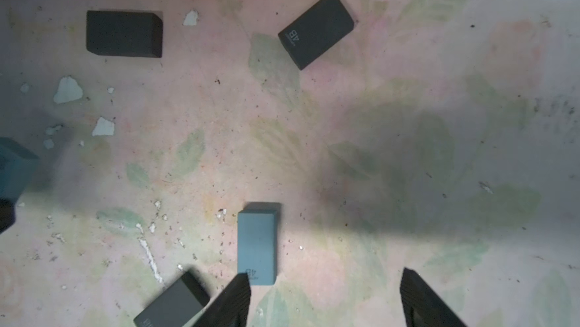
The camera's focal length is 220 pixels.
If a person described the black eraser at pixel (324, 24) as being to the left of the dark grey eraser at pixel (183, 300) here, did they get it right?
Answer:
no
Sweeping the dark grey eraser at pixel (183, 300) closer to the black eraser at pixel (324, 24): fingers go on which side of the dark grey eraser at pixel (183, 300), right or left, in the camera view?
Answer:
left
